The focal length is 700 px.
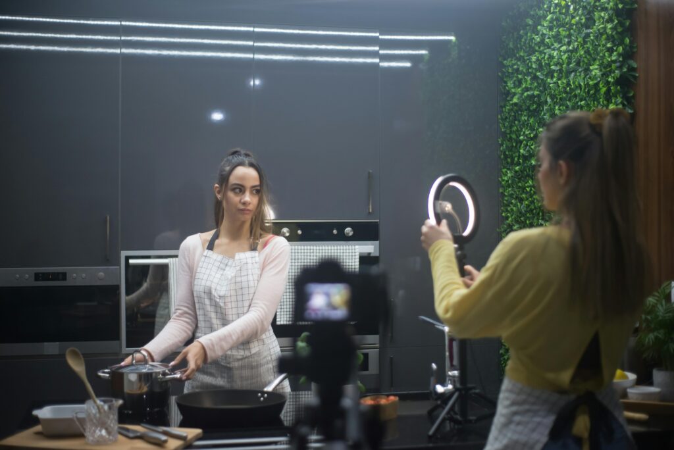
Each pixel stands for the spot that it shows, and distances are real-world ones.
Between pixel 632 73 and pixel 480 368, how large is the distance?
5.44ft

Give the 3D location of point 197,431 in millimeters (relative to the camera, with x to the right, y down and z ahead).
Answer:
(-313, 463, 1569)

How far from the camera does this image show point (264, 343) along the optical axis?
226cm

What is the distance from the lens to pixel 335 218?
3408 mm

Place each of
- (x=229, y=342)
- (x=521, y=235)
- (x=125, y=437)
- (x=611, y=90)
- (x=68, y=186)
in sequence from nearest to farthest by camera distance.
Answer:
(x=521, y=235) < (x=125, y=437) < (x=229, y=342) < (x=611, y=90) < (x=68, y=186)

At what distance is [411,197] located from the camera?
3.48 metres

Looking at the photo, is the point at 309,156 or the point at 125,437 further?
the point at 309,156

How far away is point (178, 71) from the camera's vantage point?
129 inches

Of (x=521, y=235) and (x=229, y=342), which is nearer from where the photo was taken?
(x=521, y=235)

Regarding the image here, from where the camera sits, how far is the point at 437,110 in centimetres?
354

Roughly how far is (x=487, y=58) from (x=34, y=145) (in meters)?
2.25

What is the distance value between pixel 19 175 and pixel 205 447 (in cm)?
209

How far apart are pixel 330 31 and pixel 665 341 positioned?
2.15 metres

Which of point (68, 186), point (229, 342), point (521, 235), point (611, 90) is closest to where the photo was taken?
point (521, 235)

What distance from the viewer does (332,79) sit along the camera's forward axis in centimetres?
343

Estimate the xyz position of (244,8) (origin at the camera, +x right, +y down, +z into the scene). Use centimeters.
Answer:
(-45, -104, 339)

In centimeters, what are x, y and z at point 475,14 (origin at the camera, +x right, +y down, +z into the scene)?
(71, -108, 362)

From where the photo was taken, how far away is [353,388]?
82 centimetres

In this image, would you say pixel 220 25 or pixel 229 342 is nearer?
pixel 229 342

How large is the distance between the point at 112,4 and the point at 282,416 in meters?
2.31

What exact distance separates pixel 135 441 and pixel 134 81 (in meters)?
2.13

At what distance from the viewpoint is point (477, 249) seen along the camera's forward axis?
11.8 ft

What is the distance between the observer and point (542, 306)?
4.13ft
